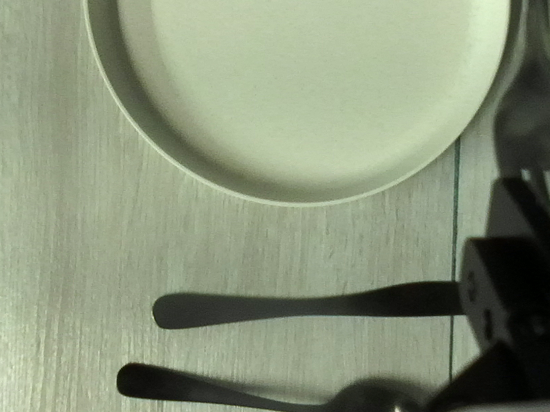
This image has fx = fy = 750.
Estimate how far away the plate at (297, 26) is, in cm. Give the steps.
Real size ≈ 24.7 cm
Opposite edges: (90, 34), (507, 34)
Size in the image = 507 - 90 = 417 px
Distance = focal length × real size / size in the image = 750 × 24.7 / 417 = 44.4 cm
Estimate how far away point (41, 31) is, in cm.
44.6
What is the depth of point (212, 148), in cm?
45.3
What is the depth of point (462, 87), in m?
0.461
